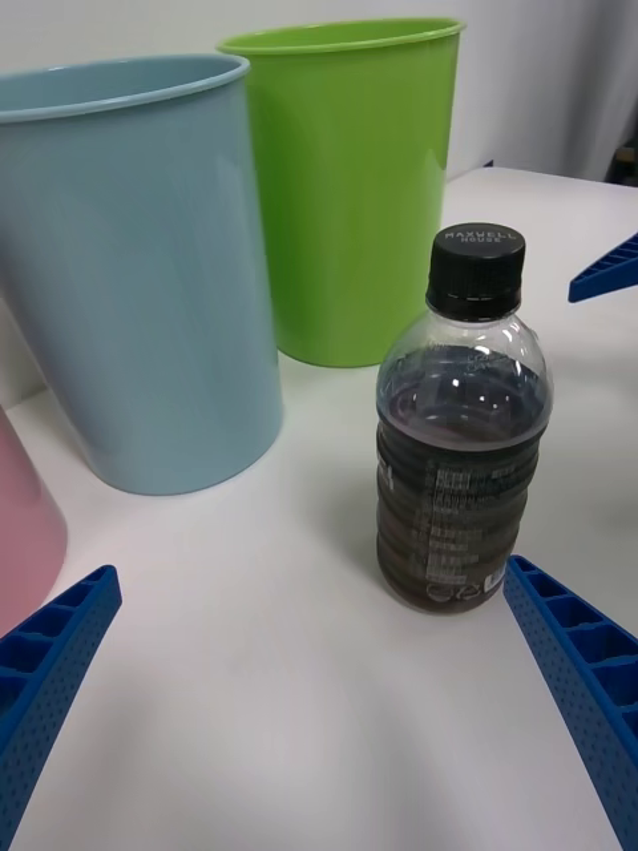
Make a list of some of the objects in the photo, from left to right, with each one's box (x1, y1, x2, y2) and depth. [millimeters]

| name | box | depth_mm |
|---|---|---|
| light blue bin | [0, 55, 282, 495] | 243 |
| green bin | [219, 19, 463, 367] | 317 |
| plastic coffee bottle | [376, 223, 553, 612] | 185 |

